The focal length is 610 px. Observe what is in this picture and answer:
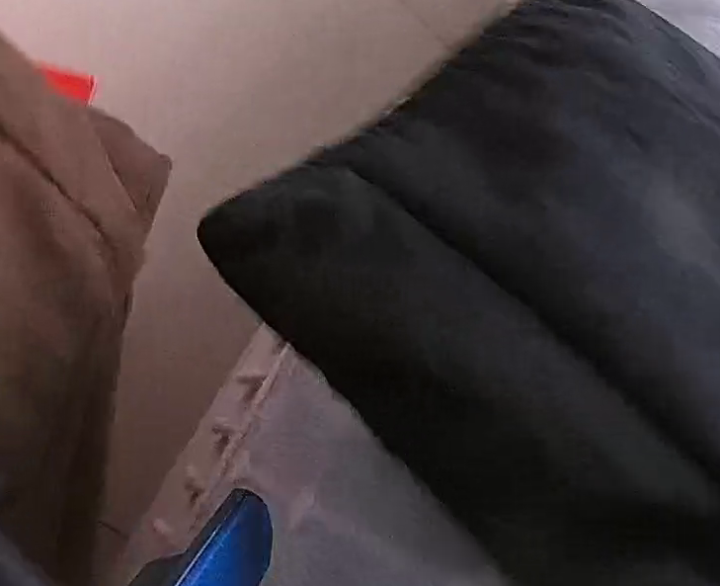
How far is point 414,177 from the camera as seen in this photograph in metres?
0.121

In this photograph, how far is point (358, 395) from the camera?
11.6 centimetres

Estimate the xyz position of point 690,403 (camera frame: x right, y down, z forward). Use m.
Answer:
(0.060, 0.020, 0.099)

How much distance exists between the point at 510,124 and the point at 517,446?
0.070 metres

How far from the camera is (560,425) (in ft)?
0.327

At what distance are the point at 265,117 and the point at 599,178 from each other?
1.642ft

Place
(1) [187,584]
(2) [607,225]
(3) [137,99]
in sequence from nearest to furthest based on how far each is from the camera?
(1) [187,584] → (2) [607,225] → (3) [137,99]

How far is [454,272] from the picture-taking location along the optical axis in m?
0.112

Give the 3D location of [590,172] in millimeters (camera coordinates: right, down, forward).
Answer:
(47, -26, 120)

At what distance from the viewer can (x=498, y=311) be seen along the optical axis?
0.355 feet

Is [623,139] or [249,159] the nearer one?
[623,139]

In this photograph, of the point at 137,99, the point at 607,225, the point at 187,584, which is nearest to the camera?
the point at 187,584

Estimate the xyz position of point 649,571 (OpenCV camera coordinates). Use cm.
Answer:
(5.1, 5.1, 9.4)

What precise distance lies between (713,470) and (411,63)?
0.635 m

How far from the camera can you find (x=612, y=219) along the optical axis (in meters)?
0.114

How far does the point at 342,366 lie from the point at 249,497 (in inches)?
1.23

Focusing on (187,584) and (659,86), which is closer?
(187,584)

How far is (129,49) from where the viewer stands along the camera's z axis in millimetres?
517

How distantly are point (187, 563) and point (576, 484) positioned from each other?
67 mm

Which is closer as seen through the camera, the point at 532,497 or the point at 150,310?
the point at 532,497

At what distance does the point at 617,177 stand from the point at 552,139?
1.6 centimetres

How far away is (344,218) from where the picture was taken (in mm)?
117

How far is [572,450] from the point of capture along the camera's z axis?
98 millimetres
